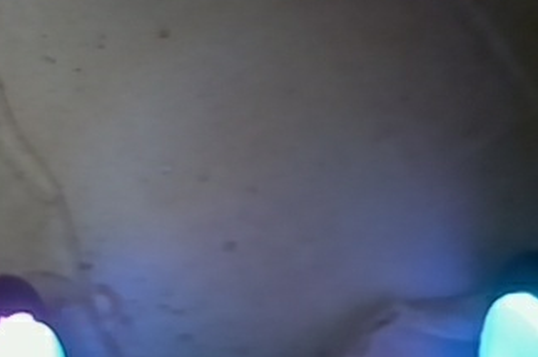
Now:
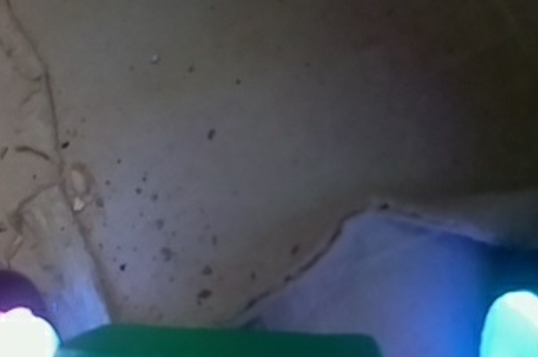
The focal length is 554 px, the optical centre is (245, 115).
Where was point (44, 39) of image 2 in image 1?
[51, 153]
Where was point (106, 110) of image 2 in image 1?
[121, 222]
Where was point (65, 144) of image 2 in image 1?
[88, 266]
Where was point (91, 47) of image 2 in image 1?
[99, 158]
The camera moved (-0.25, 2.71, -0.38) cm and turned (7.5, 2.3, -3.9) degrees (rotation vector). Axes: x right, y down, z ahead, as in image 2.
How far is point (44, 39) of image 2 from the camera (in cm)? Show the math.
Same point in image 1: (51, 153)
Lens distortion: small
Corrected for the turn = (51, 153) rotated by (-7.5, -2.3, 3.9) degrees = (17, 213)
Disparity in y = 213 - 39 = 174 px
Pixels from centre = 213 - 115 = 98 px
Depth = (focal length × move down - pixels from centre × move ahead) / disparity = (554 × 2.71 - 98 × (-0.38)) / 174 = (1501.34 - (-37.24)) / 174 = 1538.58 / 174 = 8.8 cm
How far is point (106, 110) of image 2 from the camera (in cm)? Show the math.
Same point in image 1: (121, 222)
Lens distortion: small
Corrected for the turn = (121, 222) rotated by (-7.5, -2.3, 3.9) degrees = (83, 291)
Disparity in y = 291 - 110 = 181 px
Pixels from centre = 291 - 115 = 176 px
Depth = (focal length × move down - pixels from centre × move ahead) / disparity = (554 × 2.71 - 176 × (-0.38)) / 181 = (1501.34 - (-66.88)) / 181 = 1568.22 / 181 = 8.7 cm
